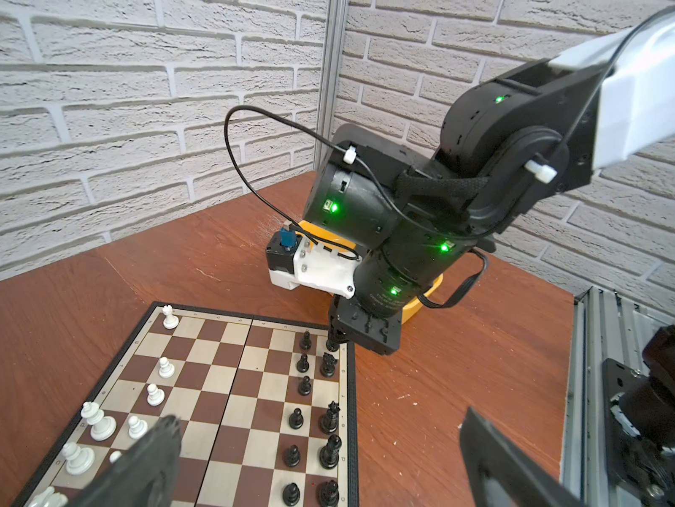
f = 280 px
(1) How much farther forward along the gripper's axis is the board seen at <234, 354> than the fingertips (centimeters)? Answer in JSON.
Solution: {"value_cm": 21.6}
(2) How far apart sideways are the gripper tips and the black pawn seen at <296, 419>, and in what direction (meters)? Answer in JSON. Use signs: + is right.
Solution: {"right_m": -0.025}
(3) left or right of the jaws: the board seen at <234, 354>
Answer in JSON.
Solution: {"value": "left"}
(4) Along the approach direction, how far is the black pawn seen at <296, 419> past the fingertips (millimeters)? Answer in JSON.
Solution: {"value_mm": 143}
